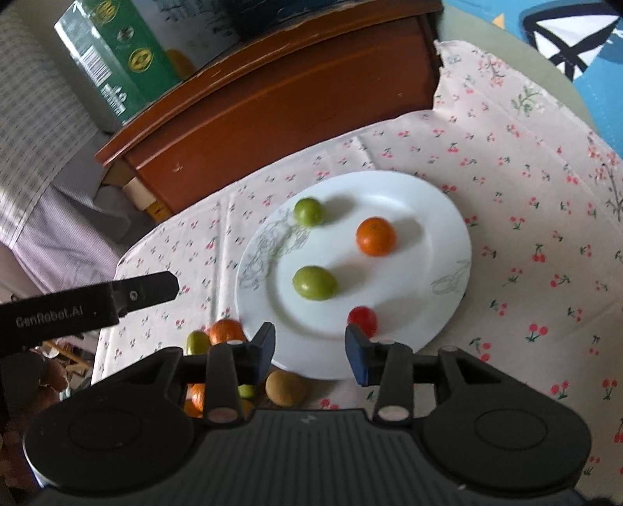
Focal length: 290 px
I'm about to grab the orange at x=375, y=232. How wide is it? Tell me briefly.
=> Edge to edge, the orange at x=375, y=232 spans 3.2 centimeters.
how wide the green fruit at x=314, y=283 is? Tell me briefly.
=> The green fruit at x=314, y=283 has a width of 3.5 centimeters.
